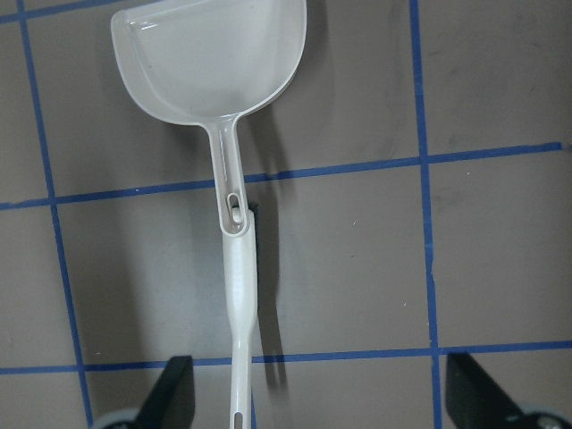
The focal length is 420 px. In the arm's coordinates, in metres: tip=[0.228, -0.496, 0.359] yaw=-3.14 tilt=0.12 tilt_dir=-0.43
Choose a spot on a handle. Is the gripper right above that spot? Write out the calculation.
Handle: at (239, 249)
Where the gripper would land: (331, 245)
Offset right in the picture: about -0.105 m
Offset up in the picture: about 0.003 m
Picture right, in the arm's axes = (cos(yaw), sin(yaw)) = (cos(-3.14), sin(-3.14)) = (-1.000, -0.002)
Picture up, in the arm's axes = (-sin(yaw), cos(yaw)) = (0.002, -1.000)
Move = offset right * picture right + offset up * picture up = -0.105 * (-1.000, -0.002) + 0.003 * (0.002, -1.000) = (0.105, -0.003) m
New position = tip + move = (0.228, -0.496) + (0.105, -0.003) = (0.333, -0.499) m
Distance to move = sqrt(0.105^2 + (-0.003)^2) = 0.105 m
Lined up (within 0.02 m)? 0.105 >= 0.02, so no
